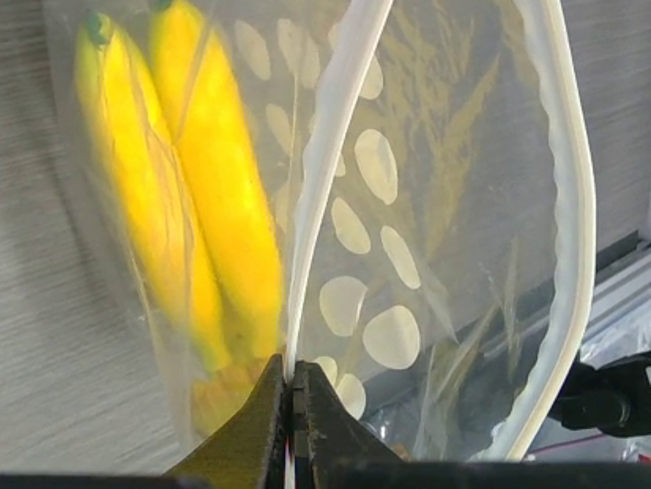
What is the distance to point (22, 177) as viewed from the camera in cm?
30.2

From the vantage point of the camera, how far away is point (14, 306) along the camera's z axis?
1.018ft

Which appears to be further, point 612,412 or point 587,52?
point 587,52

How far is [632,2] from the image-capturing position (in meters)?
0.62

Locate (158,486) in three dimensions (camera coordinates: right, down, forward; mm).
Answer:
(-9, 13, 32)

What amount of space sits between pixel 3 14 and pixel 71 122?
2.16 inches

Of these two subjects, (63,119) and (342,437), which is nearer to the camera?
(342,437)

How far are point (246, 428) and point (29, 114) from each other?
10.18 inches

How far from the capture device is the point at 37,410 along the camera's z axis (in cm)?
32.7

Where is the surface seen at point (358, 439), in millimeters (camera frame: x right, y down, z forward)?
(5, 29, 91)

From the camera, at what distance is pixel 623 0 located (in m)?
0.61

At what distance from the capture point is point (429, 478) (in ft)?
0.11

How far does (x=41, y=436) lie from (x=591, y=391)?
0.44 m

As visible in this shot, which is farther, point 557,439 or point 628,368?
point 557,439

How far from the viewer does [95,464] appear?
0.35m

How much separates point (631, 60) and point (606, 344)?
1.054ft

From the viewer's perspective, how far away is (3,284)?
30.5 centimetres
